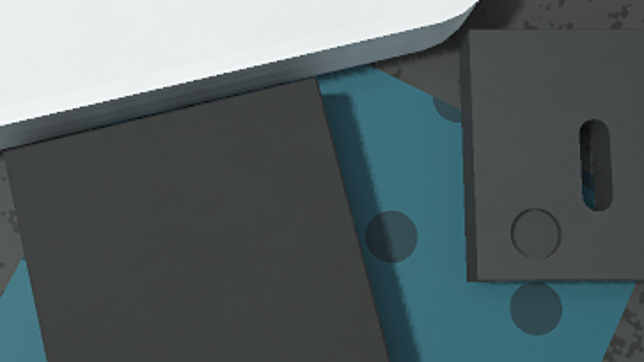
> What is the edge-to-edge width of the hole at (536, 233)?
Roughly 2 centimeters
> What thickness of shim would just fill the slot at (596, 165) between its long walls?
Roughly 1 centimeter
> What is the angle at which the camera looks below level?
Roughly 81°
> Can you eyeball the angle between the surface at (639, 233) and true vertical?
Roughly 90°
